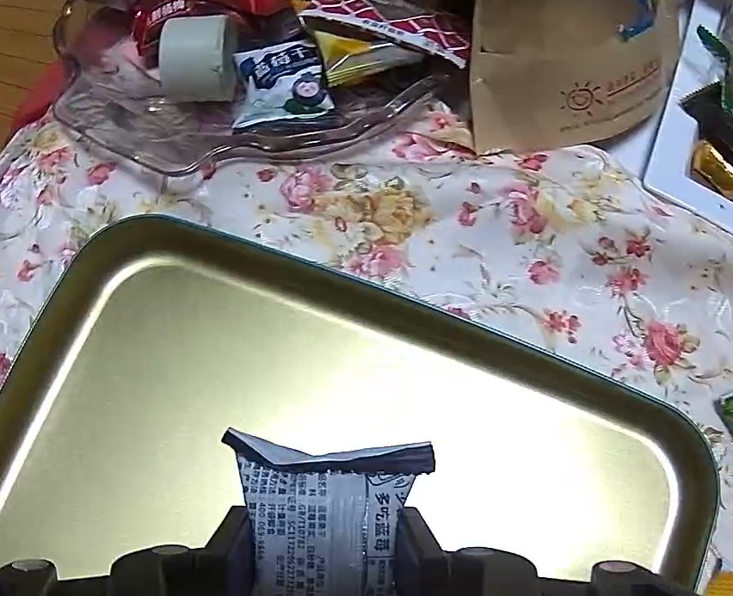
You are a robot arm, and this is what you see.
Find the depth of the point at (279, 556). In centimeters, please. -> Maybe 13.4 centimeters.
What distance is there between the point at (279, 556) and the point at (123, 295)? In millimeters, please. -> My estimate is 199 millimeters.
